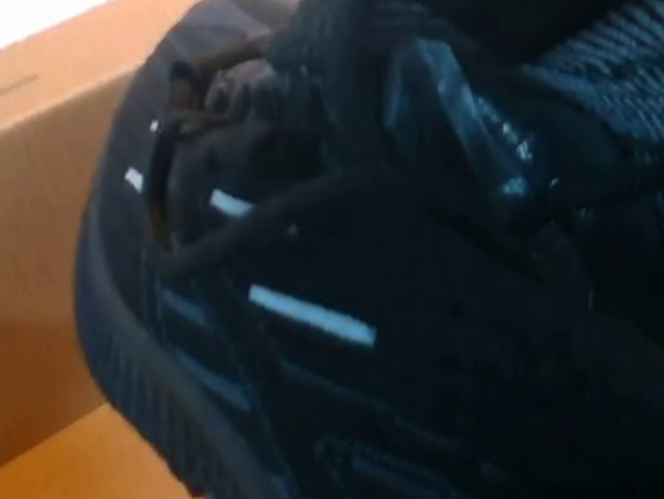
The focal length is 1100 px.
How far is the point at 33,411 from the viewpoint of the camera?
1.312 ft

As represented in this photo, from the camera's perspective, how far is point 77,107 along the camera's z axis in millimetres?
352

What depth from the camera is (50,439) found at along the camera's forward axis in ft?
1.349

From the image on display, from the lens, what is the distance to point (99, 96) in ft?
1.165

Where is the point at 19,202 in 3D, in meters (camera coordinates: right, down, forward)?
(-0.097, -0.014, 0.354)

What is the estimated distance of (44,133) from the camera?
1.145 feet

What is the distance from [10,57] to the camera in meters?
0.509

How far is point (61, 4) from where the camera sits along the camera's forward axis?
0.537 meters

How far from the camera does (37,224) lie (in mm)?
362

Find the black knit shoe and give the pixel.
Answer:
(347,399)

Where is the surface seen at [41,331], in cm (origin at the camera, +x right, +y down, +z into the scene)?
(-9.9, 2.8, 38.3)
